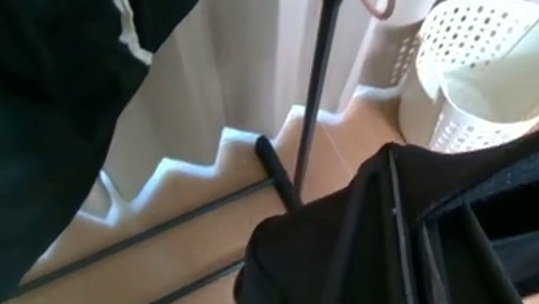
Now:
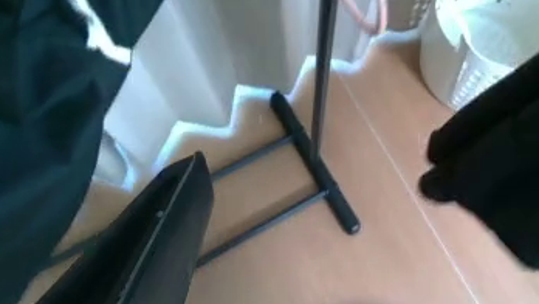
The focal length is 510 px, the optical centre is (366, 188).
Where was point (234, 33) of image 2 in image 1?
[229, 75]
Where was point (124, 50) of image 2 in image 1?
[147, 53]
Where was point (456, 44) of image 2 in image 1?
[434, 96]
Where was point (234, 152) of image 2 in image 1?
[216, 191]
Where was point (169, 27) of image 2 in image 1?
[172, 61]
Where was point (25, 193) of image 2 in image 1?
[51, 163]
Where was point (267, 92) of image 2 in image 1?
[253, 136]
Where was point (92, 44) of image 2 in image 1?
[123, 41]
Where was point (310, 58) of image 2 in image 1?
[296, 107]
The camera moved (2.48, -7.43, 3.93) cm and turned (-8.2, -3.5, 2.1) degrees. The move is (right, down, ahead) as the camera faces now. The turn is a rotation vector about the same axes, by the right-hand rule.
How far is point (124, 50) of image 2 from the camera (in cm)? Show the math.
In image 1: (147, 53)
Lens distortion: small
Without the rotation = (147, 53) rotated by (8.2, 3.5, -2.1) degrees = (167, -16)
Disparity in y = -16 − 50 = -66 px
Pixels from centre = -16 − 188 = -204 px
Depth = (focal length × move down − pixels from centre × move ahead) ÷ disparity = (510 × (-7.43) − (-204) × 3.93) ÷ (-66) = (-3789.3 − (-801.72)) ÷ (-66) = -2987.58 ÷ (-66) = 45.3 cm
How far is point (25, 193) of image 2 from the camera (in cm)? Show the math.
In image 1: (51, 163)
Lens distortion: small
Without the rotation = (51, 163) rotated by (8.2, 3.5, -2.1) degrees = (86, 102)
Disparity in y = 102 − 193 = -91 px
Pixels from centre = 102 − 188 = -86 px
Depth = (focal length × move down − pixels from centre × move ahead) ÷ disparity = (510 × (-7.43) − (-86) × 3.93) ÷ (-91) = (-3789.3 − (-337.98)) ÷ (-91) = -3451.32 ÷ (-91) = 37.9 cm
